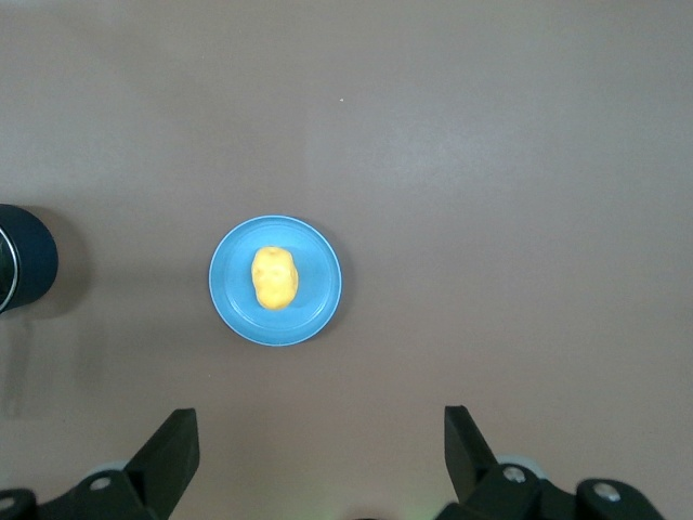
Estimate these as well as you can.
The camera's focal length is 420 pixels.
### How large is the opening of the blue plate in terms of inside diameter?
183 mm.

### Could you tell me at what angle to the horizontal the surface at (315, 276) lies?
5 deg.

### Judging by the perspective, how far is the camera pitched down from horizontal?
82 deg.

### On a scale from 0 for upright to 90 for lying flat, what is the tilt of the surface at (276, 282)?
81 deg.

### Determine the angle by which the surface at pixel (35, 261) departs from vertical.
2 deg.

